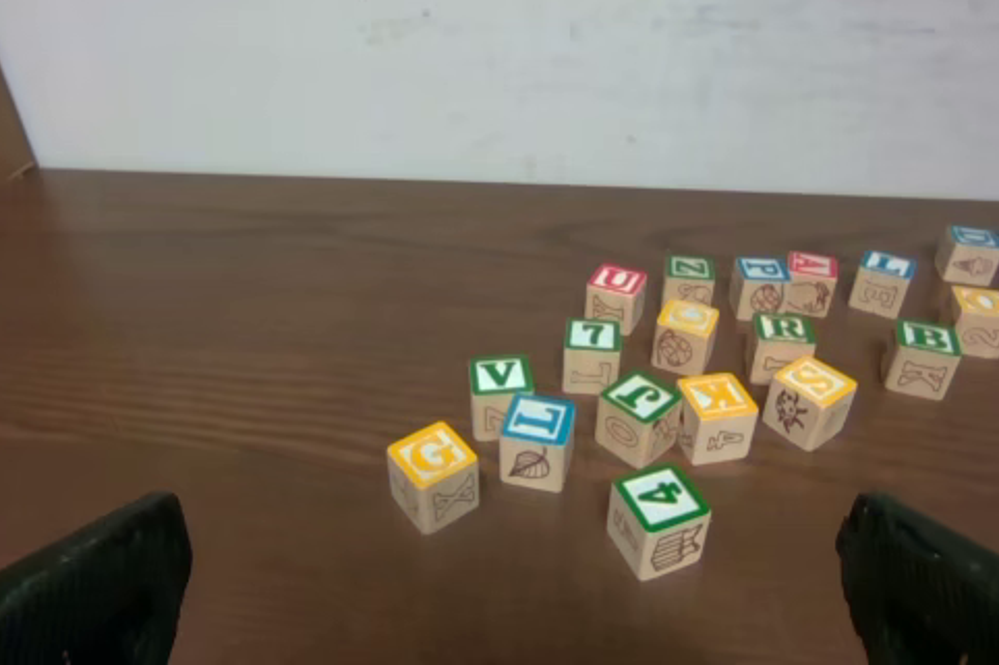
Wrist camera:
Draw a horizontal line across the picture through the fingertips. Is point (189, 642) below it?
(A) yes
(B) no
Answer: (A)
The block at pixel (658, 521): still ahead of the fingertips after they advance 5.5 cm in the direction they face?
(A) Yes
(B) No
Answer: (A)
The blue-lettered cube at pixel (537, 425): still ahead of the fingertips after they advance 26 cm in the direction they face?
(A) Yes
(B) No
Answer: (B)
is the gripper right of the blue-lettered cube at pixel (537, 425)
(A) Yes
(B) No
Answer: (B)
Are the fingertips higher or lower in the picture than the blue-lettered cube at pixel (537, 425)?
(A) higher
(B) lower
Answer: (B)
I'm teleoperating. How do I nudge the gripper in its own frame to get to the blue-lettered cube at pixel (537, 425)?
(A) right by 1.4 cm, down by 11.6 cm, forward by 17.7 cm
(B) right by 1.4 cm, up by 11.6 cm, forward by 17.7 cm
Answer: (A)
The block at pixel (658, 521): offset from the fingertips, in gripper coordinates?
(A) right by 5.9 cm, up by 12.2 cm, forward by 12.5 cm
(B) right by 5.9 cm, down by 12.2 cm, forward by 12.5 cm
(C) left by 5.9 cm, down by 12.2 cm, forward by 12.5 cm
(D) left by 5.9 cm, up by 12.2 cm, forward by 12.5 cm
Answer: (B)
